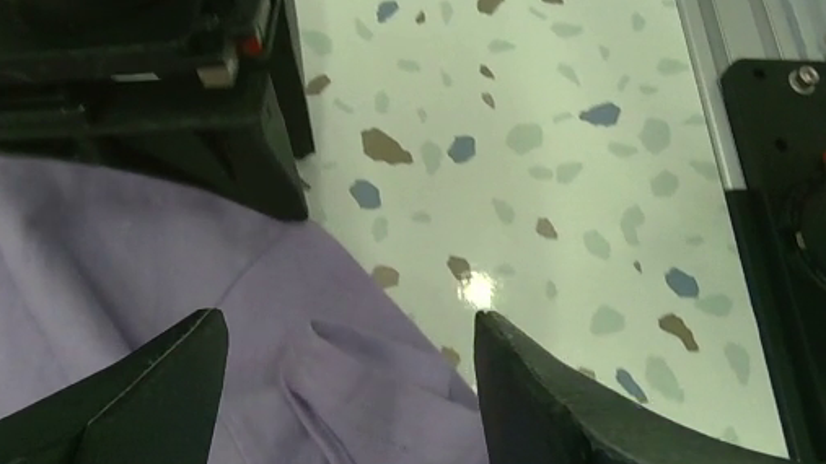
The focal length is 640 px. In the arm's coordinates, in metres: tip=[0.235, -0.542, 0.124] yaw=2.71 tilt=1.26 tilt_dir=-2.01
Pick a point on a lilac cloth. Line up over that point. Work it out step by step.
Lilac cloth: pixel (8, 279)
Going straight down, the gripper lands at: (348, 395)
Error right in the image ≈ -0.139 m
Error up in the image ≈ 0.044 m
Image right, in the arm's axes = (cos(yaw), sin(yaw)) = (cos(2.71), sin(2.71)) = (-0.908, 0.418)
Image up, in the arm's axes = (-sin(yaw), cos(yaw)) = (-0.418, -0.908)
Move = error right × image right + error up × image up = -0.139 × (-0.908, 0.418) + 0.044 × (-0.418, -0.908) = (0.108, -0.098) m
Target = tip + move = (0.235, -0.542) + (0.108, -0.098) = (0.343, -0.640) m
Length of the move = √(0.108² + (-0.098)²) = 0.146 m
Lined up before moving (within 0.02 m)? 0.146 ≥ 0.02, so no
